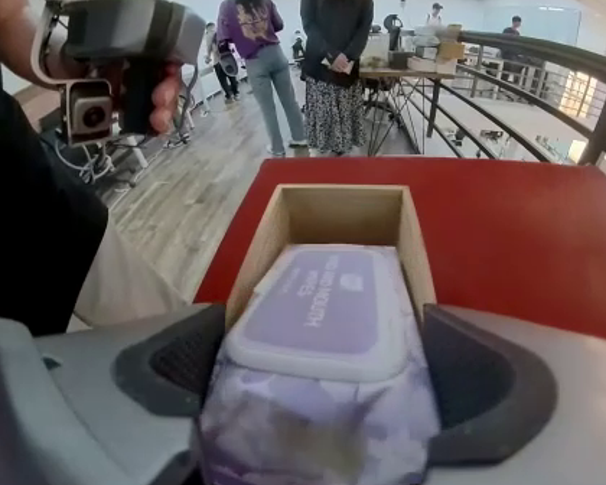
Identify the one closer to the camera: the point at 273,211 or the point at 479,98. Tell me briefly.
Should be the point at 273,211.
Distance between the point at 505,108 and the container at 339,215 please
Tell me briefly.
~436.7 cm
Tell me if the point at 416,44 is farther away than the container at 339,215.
Yes.
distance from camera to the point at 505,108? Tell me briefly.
I'd estimate 224.0 cm.
